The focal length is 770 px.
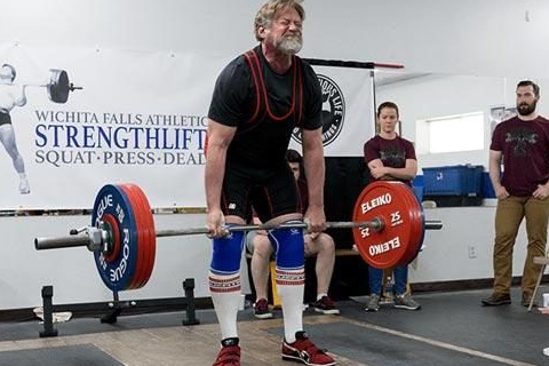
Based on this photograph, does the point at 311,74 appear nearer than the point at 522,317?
Yes

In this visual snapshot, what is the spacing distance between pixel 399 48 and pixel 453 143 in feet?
2.93

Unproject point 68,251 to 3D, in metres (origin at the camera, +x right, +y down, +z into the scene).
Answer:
(-1.32, 0.43, 4.89)

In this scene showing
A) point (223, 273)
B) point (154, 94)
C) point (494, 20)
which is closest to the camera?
point (223, 273)

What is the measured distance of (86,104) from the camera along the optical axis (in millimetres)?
4911

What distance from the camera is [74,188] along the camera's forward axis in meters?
4.87

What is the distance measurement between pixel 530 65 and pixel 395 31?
1.32 m

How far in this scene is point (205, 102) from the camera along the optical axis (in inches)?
206

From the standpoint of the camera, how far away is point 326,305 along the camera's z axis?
4.78m

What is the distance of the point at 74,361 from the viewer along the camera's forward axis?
3.25m

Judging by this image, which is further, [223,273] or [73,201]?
[73,201]

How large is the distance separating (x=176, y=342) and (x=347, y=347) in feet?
2.61

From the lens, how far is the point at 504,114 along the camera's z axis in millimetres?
6352

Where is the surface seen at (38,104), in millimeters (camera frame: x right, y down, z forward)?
(-1481, -491, 4797)

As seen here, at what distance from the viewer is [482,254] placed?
20.4 ft

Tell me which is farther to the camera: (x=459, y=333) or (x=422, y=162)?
(x=422, y=162)

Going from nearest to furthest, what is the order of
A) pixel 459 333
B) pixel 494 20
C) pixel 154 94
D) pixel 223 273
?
pixel 223 273
pixel 459 333
pixel 154 94
pixel 494 20

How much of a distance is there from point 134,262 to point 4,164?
2.40 metres

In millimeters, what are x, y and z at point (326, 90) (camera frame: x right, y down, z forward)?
(380, -673, 5623)

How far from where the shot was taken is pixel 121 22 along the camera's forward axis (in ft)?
16.6

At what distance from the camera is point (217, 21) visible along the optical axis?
5324mm

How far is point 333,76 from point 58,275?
94.7 inches

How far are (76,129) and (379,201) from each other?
7.79ft
